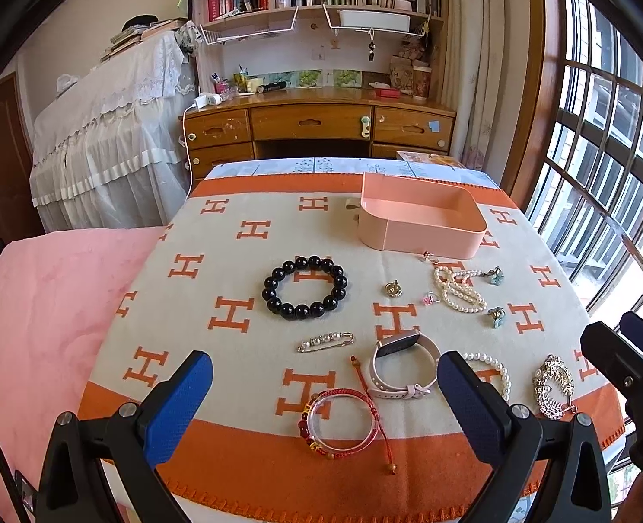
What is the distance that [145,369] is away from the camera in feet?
0.746

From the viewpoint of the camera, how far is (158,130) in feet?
3.137

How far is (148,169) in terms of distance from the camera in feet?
3.311

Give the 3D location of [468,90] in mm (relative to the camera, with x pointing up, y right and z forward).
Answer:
(679, 567, 765)

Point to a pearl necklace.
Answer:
[458, 287]

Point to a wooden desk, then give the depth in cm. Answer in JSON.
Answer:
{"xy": [316, 123], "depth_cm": 96.9}

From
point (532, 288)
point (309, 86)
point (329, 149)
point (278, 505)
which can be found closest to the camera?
point (278, 505)

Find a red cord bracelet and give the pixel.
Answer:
[344,421]

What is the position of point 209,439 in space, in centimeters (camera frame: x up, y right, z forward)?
(-15.5, -10.0, 18.1)

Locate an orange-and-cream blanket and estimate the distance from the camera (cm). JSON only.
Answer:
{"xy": [246, 227], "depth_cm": 39.8}

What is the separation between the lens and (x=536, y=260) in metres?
0.334

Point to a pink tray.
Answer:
[424, 220]

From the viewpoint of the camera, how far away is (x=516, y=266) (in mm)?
325

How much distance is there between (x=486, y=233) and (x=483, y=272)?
10.5 centimetres

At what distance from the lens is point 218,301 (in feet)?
0.966

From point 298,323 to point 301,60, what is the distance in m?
1.498

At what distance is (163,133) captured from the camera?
98.7 cm

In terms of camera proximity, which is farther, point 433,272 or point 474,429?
point 433,272

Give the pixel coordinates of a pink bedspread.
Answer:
[43, 331]

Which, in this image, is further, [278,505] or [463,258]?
[463,258]

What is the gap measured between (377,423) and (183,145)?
1.273 m

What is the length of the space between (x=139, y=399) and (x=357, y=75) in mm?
1609

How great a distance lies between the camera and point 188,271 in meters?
0.333
